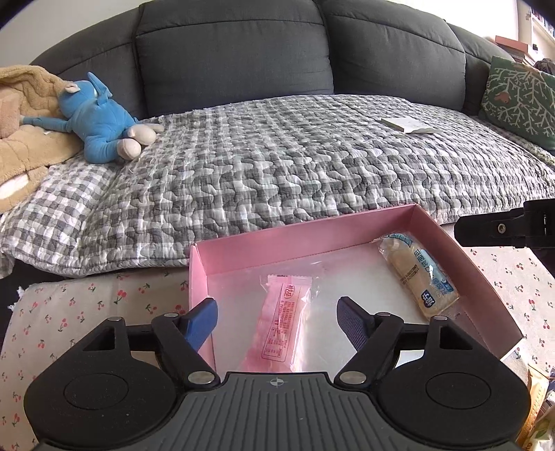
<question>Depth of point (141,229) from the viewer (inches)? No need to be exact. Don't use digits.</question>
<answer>eleven inches</answer>
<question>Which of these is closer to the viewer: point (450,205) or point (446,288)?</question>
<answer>point (446,288)</answer>
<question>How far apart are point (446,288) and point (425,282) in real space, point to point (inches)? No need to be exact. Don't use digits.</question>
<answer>one inch</answer>
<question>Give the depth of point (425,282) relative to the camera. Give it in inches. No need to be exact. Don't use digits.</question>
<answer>eight inches</answer>
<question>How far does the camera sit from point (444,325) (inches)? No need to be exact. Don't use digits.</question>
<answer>three inches</answer>
